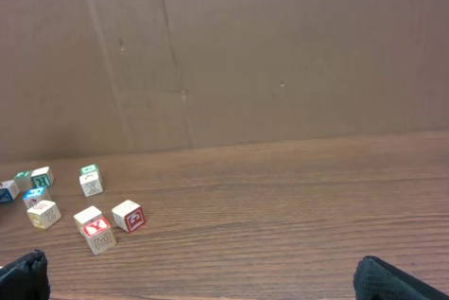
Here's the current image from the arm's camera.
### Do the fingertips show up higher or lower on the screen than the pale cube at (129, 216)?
Lower

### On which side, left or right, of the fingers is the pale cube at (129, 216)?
Left

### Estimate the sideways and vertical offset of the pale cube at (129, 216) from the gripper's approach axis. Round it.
Left: 11 cm / down: 17 cm

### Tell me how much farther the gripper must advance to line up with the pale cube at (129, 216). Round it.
About 27 cm

